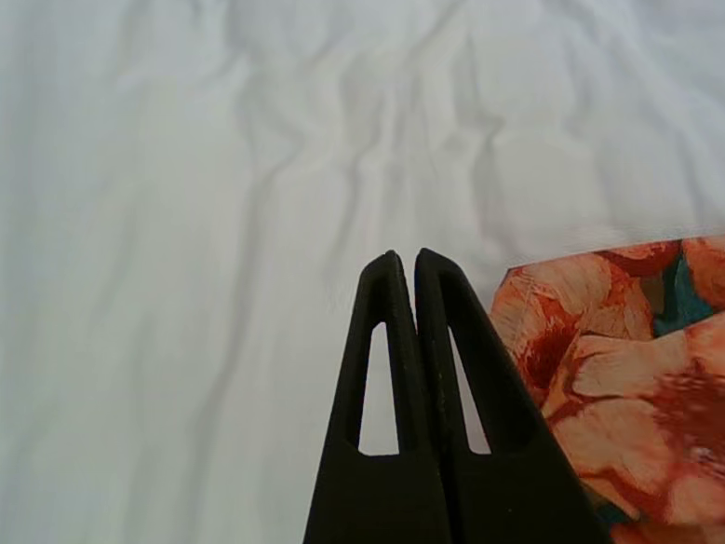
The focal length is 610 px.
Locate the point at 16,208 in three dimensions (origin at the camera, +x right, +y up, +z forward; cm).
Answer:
(-18.6, 3.4, 32.4)

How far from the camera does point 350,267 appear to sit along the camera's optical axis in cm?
31.3

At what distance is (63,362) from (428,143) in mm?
220

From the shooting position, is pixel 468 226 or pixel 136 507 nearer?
pixel 136 507

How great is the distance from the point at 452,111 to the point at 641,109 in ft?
0.33

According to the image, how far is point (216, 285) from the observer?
30.9 cm

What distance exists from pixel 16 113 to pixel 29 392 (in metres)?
0.16

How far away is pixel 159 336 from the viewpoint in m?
0.30

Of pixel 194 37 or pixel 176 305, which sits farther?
pixel 194 37

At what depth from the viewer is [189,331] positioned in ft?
0.99

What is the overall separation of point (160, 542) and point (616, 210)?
0.895 ft

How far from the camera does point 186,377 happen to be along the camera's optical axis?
29.4cm

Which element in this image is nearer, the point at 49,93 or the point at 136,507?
the point at 136,507

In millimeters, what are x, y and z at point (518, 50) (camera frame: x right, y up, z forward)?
(87, 123, 346)

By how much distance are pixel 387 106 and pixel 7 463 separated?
26.5 centimetres

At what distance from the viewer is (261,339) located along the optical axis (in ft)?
0.98

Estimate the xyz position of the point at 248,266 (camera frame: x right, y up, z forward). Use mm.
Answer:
(-58, 2, 313)

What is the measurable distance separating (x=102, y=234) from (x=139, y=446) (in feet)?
0.37

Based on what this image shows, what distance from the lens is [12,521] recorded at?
27.2cm

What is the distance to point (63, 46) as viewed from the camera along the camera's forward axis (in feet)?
1.17

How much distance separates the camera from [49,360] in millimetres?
298
